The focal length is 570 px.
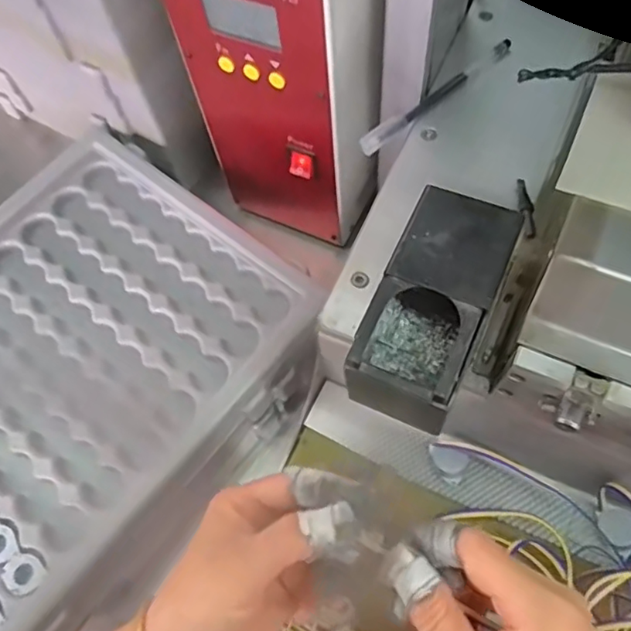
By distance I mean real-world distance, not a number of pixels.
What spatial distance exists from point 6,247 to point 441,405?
41.7 centimetres

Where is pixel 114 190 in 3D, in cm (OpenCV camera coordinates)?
(-18.2, -11.3, 52.0)

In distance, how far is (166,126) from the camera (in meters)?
0.53

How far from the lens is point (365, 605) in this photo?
377mm

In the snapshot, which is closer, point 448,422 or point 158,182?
point 448,422

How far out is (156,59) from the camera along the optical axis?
18.50 inches

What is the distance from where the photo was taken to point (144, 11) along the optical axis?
0.43 meters

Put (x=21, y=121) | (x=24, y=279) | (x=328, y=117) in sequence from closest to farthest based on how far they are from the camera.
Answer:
(x=328, y=117) < (x=24, y=279) < (x=21, y=121)

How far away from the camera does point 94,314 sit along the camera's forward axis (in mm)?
468

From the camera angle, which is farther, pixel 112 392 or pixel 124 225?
pixel 124 225

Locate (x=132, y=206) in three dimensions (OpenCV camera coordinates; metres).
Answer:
(-0.163, -0.097, 0.510)

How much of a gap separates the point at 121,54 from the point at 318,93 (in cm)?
18.0

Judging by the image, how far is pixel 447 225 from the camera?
29.7 centimetres

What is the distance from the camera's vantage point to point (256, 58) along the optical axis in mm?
378

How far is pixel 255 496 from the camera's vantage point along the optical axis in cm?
27.6

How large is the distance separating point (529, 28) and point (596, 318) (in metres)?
0.23

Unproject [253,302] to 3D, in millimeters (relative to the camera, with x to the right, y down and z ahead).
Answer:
(-51, -10, 465)

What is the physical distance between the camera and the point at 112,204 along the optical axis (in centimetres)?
51.2

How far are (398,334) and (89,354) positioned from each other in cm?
26.1

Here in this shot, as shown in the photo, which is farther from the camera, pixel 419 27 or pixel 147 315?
pixel 147 315

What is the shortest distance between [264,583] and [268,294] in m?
0.26

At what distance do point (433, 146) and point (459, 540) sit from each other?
10.69 inches

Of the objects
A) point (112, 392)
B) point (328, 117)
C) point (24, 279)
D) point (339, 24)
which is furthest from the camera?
point (24, 279)
